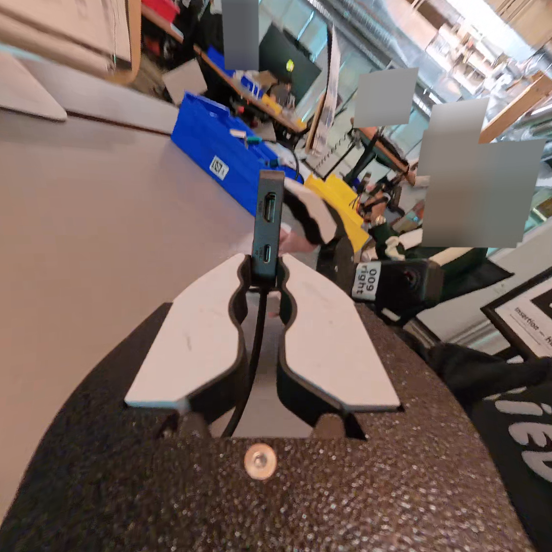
Q: Tell me the distance from the camera to the grey table at (83, 220).
A: Roughly 28 cm.
Q: Along the viewing direction, how far away is the spot at pixel (114, 289)?
A: 25 cm, roughly.
Q: Estimate how far from the lens the blue bin at (220, 149) is.
A: 56 cm, roughly.
Q: What's the additional depth of the spot at pixel (148, 275) compared with the black switch at (268, 224)?
A: Something like 16 cm.
Q: How much farther into the scene does the spot at pixel (79, 287) lie than the spot at pixel (306, 413)?
A: 15 cm farther.
Q: What's the distance from my viewpoint to the spot at pixel (73, 354)?
A: Depth: 19 cm.
Q: Please report the distance between the lens and the spot at pixel (462, 396).
A: The camera is 38 cm from the spot at pixel (462, 396).
Q: How far from the camera would you say the spot at pixel (77, 110) is?
A: Roughly 41 cm.
